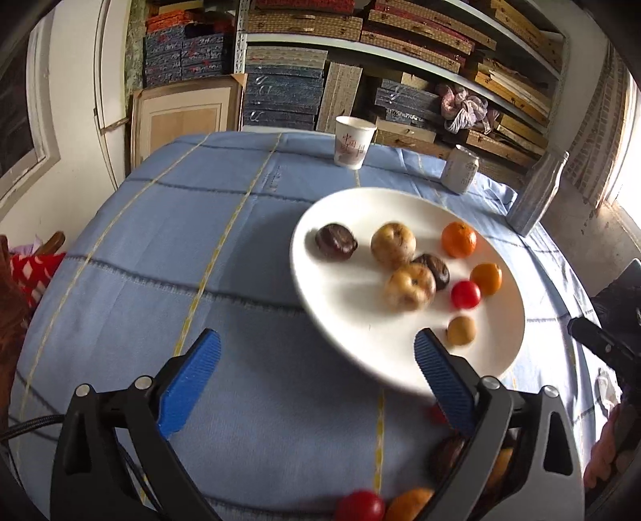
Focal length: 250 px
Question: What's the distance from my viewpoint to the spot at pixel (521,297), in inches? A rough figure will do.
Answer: 8 inches

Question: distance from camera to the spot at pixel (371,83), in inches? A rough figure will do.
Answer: 40 inches

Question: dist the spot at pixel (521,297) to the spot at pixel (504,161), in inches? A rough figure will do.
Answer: 55 inches

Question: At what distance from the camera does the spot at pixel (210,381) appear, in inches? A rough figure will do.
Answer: 6 inches

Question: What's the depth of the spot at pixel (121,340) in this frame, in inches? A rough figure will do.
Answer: 6 inches

